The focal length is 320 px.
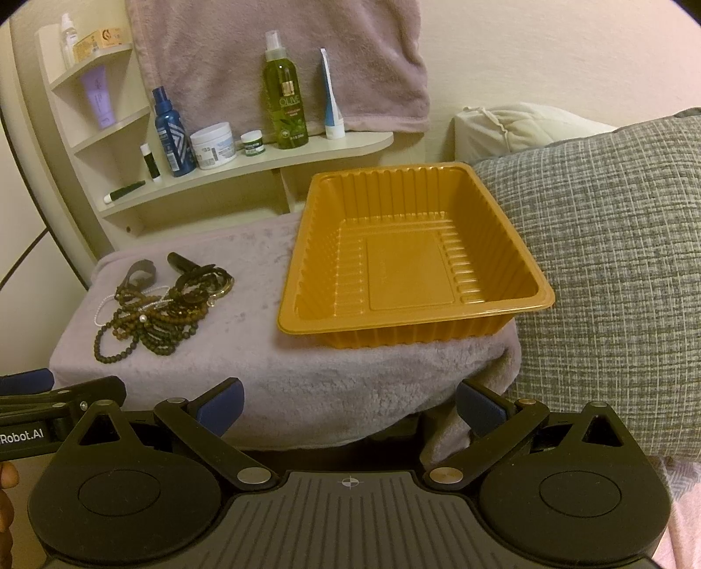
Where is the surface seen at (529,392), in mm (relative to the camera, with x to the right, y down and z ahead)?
(182, 94, 303)

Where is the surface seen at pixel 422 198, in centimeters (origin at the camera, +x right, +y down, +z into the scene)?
(9.1, -13.3, 41.6)

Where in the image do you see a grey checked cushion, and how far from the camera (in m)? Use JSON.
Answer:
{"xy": [613, 263], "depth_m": 0.236}

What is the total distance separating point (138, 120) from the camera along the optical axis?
1.334 ft

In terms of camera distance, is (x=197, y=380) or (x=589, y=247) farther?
(x=197, y=380)

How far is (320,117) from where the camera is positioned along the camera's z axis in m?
0.429

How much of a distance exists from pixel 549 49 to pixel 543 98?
9.6 centimetres

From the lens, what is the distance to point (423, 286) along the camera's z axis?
33.8 centimetres

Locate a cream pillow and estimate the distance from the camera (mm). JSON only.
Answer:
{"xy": [518, 126], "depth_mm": 367}

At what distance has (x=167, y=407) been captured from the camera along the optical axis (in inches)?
3.06

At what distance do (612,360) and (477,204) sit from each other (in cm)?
22.0

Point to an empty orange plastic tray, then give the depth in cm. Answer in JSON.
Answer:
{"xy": [411, 258], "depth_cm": 36.8}

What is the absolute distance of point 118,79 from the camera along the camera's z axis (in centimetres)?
34.7

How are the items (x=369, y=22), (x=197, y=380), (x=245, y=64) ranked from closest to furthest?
1. (x=197, y=380)
2. (x=369, y=22)
3. (x=245, y=64)

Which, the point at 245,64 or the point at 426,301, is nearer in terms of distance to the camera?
the point at 426,301

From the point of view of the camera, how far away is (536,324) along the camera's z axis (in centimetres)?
29.4

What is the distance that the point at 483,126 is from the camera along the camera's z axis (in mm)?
409

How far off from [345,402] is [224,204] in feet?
1.316

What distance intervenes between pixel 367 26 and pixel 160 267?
1.448ft

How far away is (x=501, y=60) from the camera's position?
393 millimetres
